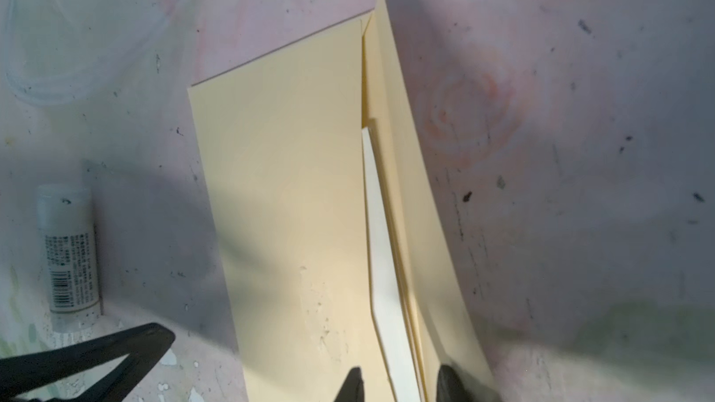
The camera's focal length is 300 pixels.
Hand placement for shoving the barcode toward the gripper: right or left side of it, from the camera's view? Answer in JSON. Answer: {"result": "left"}
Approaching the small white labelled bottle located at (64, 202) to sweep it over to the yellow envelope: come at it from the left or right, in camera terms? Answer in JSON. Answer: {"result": "left"}
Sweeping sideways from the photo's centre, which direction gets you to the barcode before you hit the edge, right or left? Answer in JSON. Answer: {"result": "left"}
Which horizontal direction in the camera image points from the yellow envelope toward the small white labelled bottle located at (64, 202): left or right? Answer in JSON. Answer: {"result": "left"}
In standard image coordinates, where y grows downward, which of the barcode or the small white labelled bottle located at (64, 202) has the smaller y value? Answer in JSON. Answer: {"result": "the small white labelled bottle"}
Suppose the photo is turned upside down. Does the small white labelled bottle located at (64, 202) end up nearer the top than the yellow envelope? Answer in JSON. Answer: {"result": "yes"}
